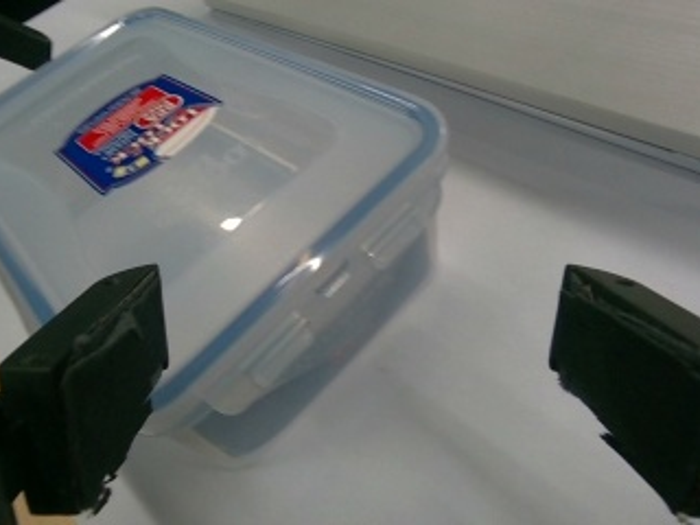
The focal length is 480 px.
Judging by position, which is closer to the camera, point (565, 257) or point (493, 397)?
point (493, 397)

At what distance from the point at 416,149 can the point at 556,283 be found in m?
0.078

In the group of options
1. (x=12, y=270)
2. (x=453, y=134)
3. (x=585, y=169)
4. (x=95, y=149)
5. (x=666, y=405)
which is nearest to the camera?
(x=666, y=405)

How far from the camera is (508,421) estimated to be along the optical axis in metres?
0.154

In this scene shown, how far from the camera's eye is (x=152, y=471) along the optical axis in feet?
0.539

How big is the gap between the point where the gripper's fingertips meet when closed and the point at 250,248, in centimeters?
3.6

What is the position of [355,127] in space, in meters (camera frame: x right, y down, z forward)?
(0.002, -0.043, 0.151)

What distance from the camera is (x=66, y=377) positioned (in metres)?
0.059

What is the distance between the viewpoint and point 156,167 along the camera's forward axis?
0.157 meters

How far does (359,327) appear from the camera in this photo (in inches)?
7.18

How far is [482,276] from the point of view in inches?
7.30

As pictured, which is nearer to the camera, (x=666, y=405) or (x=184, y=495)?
(x=666, y=405)

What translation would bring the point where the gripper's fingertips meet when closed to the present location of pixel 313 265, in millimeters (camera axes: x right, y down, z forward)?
(-11, -6, 12)

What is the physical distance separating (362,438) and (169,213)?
96mm

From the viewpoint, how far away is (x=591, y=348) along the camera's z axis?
8.4cm

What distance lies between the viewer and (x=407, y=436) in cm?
15.6

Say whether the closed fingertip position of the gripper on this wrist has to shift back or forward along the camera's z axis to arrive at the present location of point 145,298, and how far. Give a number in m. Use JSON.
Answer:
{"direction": "back", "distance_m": 0.034}

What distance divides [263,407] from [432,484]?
2.48 inches

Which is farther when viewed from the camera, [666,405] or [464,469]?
[464,469]

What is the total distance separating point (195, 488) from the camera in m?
0.158

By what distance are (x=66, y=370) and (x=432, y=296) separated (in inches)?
5.60

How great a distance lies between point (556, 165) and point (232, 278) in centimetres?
15.3

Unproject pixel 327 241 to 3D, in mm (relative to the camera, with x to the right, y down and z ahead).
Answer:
(-6, -6, 128)

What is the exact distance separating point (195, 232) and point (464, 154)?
0.449 feet

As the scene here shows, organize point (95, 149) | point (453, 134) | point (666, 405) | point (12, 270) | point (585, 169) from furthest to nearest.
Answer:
point (453, 134) → point (585, 169) → point (95, 149) → point (12, 270) → point (666, 405)

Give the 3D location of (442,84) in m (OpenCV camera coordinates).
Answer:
(0.048, -0.093, 0.251)

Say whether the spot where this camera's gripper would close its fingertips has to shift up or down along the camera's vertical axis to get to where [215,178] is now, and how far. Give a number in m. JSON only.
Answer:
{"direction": "up", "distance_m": 0.033}
